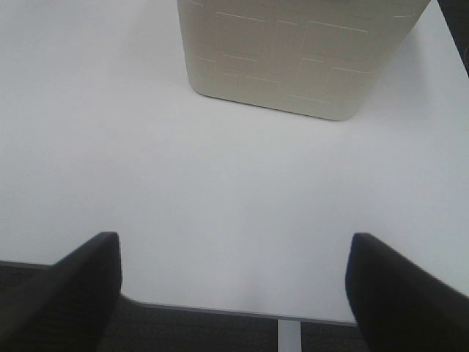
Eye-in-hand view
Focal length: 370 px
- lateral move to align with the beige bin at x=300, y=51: right 5.9 centimeters
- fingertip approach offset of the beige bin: 21.7 centimeters
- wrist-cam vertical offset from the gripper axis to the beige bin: up 5.0 centimeters
